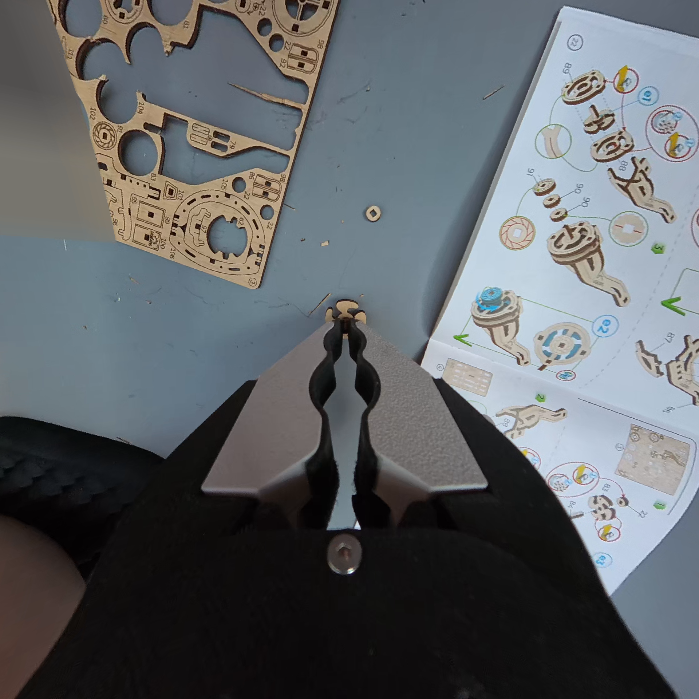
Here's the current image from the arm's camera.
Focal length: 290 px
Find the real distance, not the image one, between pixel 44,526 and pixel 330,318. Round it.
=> 0.23 m
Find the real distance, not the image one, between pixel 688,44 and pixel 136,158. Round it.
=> 0.26 m
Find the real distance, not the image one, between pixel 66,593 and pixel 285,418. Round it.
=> 0.23 m
